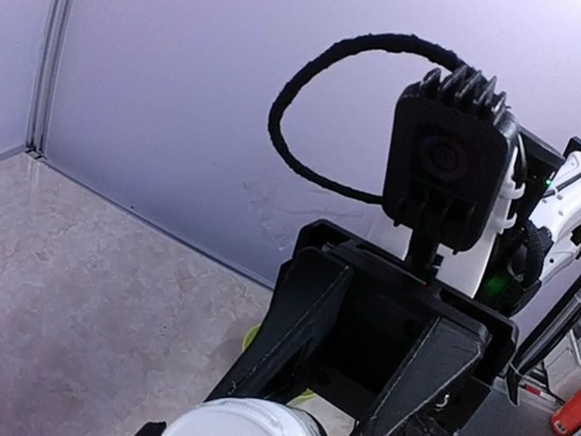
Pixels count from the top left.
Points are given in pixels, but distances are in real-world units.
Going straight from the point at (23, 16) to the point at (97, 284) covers 0.47m.
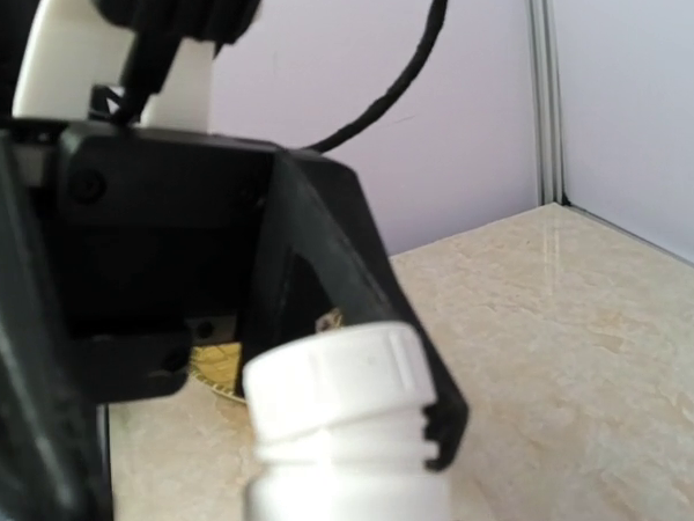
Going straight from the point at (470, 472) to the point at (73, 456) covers 0.45m.
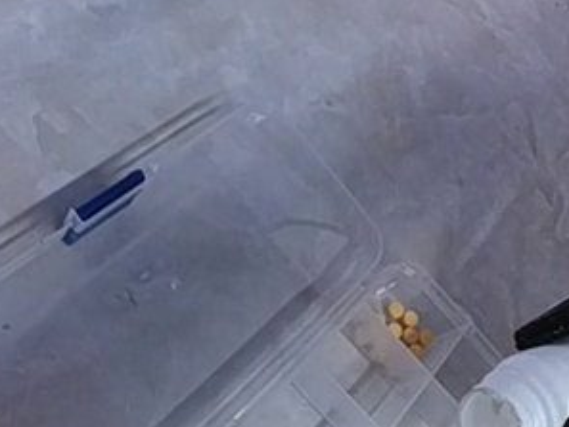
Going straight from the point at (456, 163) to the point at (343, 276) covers 0.08m.
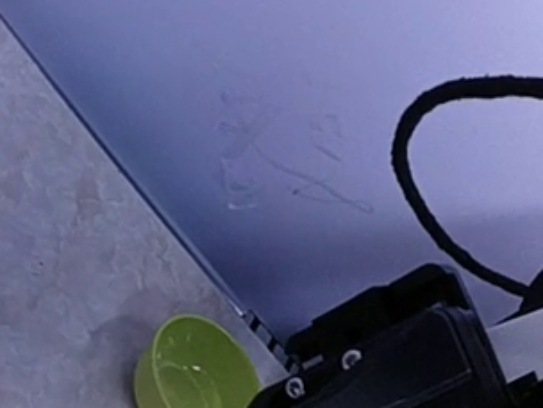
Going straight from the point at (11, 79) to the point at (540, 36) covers 0.50m.
